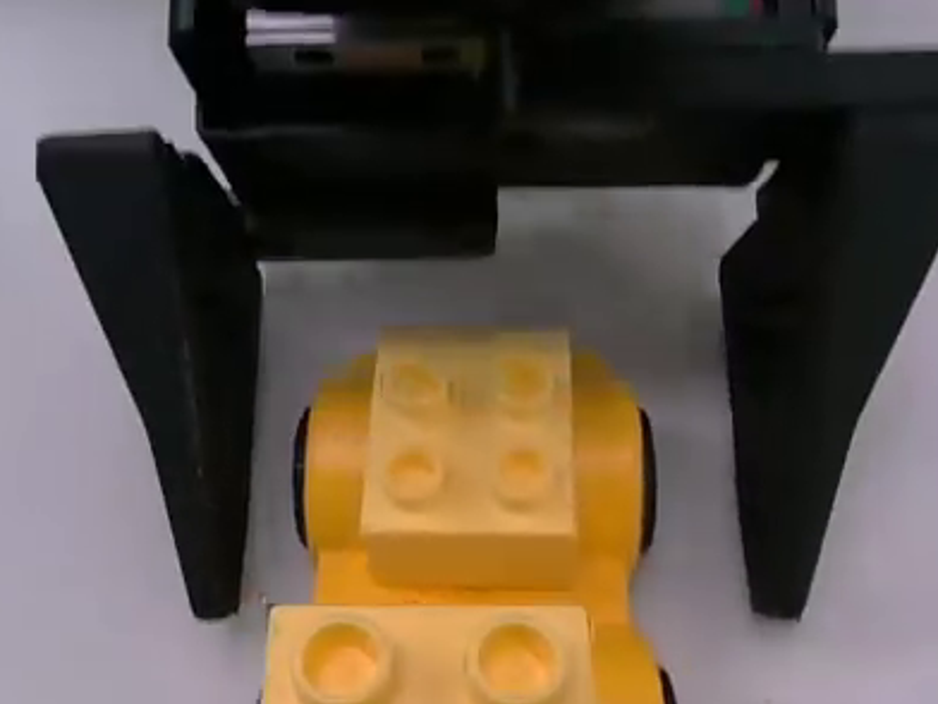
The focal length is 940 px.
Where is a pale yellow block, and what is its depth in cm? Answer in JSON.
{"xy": [470, 504], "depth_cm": 13.8}
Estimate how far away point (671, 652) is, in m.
0.165
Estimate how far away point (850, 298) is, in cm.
13.8
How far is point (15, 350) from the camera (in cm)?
21.1
